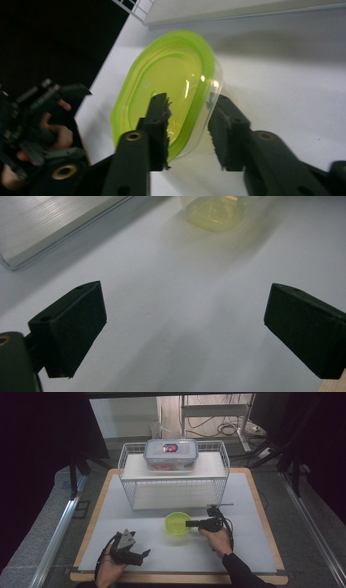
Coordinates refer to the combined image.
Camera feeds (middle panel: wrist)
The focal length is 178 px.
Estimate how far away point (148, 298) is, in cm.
16.0
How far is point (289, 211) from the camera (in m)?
0.211
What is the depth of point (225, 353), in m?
0.132
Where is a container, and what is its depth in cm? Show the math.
Pixel: (216, 212)
Edge pixels: (185, 214), (244, 214)
Size in pixels = 244 - 185 = 59 px
Real size ≈ 7.1 cm
Distance from the camera = focal length · real size / size in pixels = 178 · 7.1 / 59 = 21.4 cm
